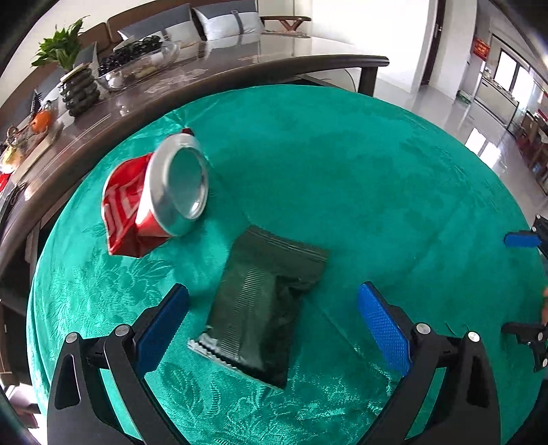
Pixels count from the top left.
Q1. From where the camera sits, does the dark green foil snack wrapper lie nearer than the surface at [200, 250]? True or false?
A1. true

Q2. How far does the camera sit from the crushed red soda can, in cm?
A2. 9 cm

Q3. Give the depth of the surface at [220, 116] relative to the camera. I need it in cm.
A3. 22 cm

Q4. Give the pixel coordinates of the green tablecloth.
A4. [377, 191]

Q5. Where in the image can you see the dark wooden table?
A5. [211, 69]

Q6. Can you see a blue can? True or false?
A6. false

